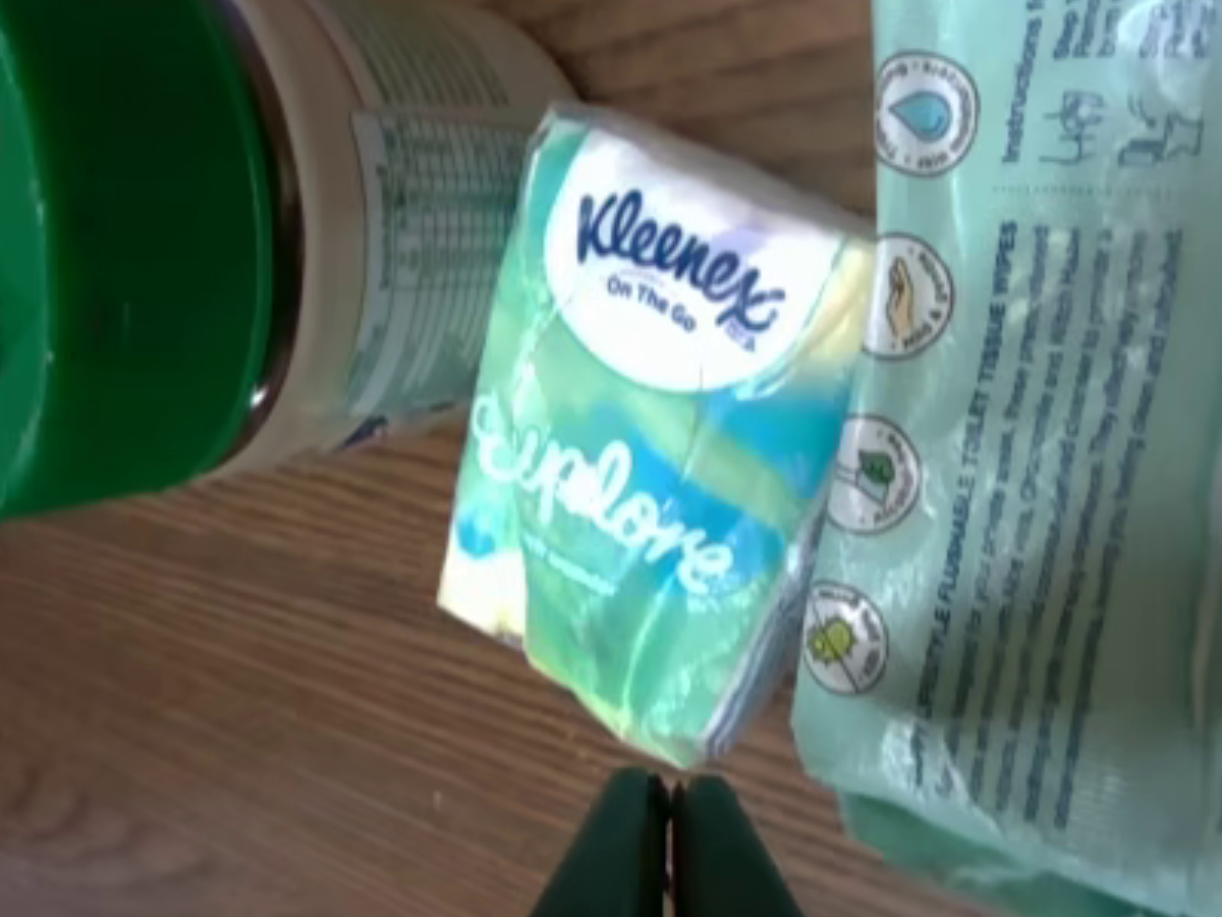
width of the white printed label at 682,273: 2.5 cm
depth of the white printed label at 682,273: 11.7 cm
